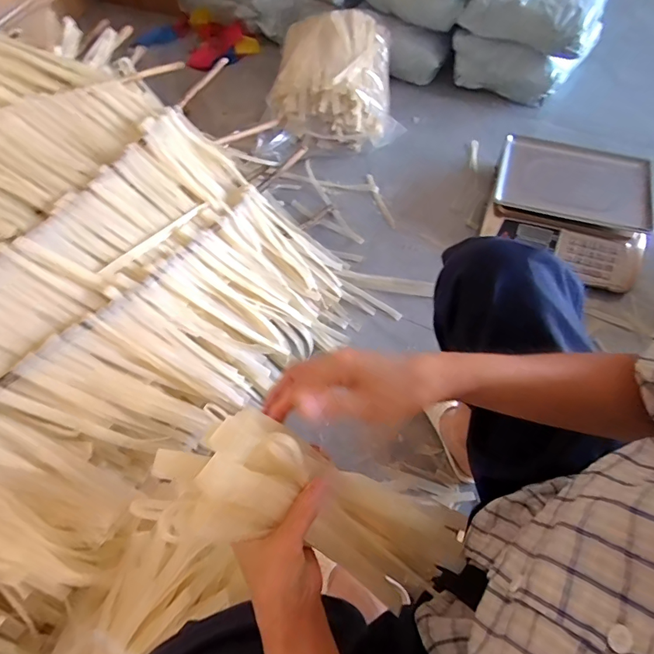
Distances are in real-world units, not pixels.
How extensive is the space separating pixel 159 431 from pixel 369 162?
864 millimetres

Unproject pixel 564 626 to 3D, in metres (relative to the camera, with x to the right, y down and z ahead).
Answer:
(0.131, 0.163, 0.235)

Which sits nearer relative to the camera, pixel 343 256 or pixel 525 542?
pixel 525 542

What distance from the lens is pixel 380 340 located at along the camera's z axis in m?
0.90

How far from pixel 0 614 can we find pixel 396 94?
1482mm

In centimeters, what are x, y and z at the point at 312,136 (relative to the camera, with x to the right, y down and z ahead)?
(-3.8, -51.8, 113.9)

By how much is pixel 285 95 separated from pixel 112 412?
0.85 m

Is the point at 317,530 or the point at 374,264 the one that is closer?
the point at 317,530

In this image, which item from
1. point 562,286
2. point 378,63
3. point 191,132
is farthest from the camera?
point 378,63

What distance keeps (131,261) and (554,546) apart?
73.4cm

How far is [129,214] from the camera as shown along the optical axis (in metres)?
0.78

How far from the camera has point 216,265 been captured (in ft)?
2.69

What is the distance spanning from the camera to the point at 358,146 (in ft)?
3.75

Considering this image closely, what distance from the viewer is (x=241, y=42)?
1.41 m

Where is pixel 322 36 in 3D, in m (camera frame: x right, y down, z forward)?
(-0.011, -0.768, 1.097)

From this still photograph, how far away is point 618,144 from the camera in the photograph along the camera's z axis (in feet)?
3.59

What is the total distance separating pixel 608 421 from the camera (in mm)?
358

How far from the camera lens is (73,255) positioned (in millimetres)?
721

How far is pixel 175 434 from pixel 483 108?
1224mm

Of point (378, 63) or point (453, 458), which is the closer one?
point (453, 458)

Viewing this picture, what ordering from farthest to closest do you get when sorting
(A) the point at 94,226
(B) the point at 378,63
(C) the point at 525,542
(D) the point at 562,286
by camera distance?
1. (B) the point at 378,63
2. (A) the point at 94,226
3. (D) the point at 562,286
4. (C) the point at 525,542

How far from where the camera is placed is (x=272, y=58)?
57.05 inches

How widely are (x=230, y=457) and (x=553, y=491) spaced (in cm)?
31.2
